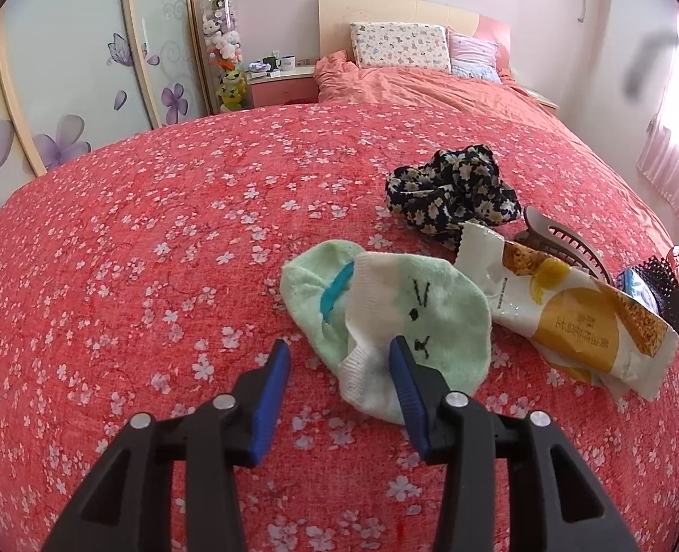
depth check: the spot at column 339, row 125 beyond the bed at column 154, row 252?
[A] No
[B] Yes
B
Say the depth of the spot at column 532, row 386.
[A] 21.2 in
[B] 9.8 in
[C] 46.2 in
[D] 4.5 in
D
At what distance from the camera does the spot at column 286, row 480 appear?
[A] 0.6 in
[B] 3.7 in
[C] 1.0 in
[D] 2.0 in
B
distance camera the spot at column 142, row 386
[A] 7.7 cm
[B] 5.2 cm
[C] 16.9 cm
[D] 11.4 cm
D
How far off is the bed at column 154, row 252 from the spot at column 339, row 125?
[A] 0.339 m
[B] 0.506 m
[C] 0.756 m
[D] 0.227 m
D
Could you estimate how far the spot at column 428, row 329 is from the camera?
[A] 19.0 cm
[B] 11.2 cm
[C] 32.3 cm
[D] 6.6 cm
B
